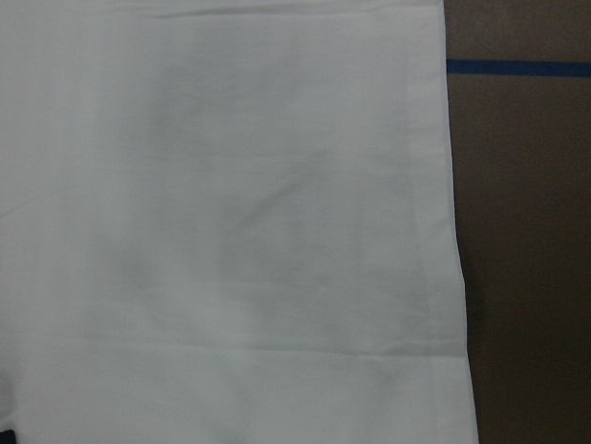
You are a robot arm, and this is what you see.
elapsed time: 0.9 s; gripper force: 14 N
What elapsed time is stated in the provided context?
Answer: The stated elapsed time is 0.9 s.
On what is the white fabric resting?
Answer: The white fabric is resting on a brown surface.
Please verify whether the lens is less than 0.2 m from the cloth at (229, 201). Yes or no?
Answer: No
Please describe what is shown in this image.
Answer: The image shows a white, lightly creased piece of fabric lying flat on a brown surface that has a dark blue strip at the upper right.
